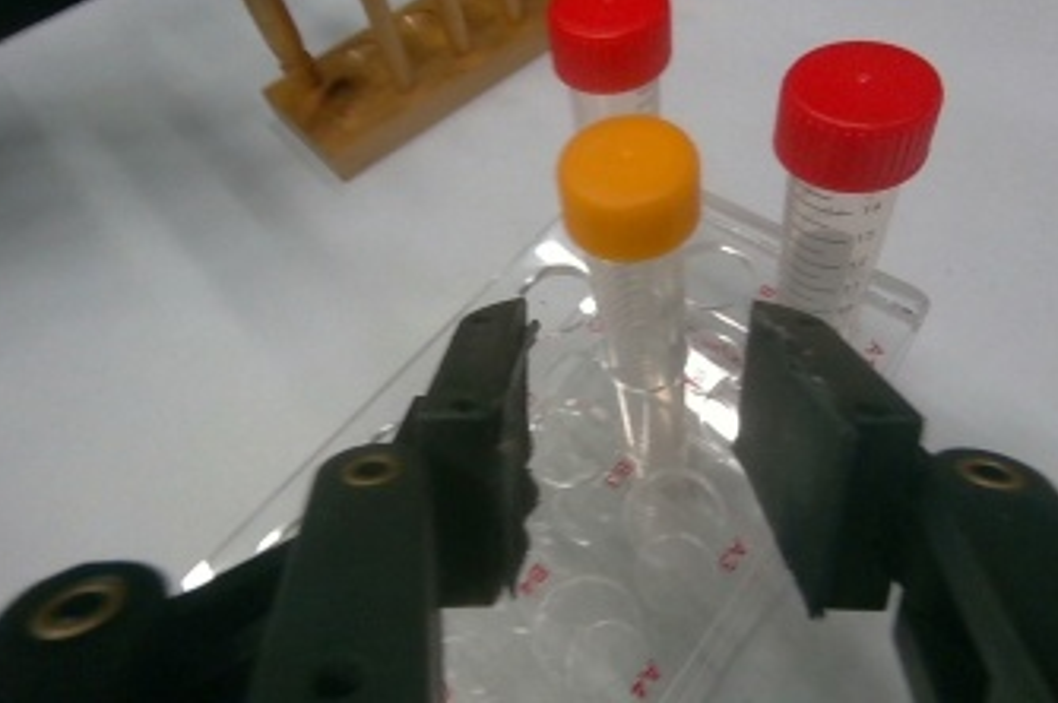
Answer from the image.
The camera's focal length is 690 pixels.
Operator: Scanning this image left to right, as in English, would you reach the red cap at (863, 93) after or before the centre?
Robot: After.
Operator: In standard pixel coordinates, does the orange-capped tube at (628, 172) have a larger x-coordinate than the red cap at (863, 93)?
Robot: No.
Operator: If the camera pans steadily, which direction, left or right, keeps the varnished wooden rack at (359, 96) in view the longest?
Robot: Left.
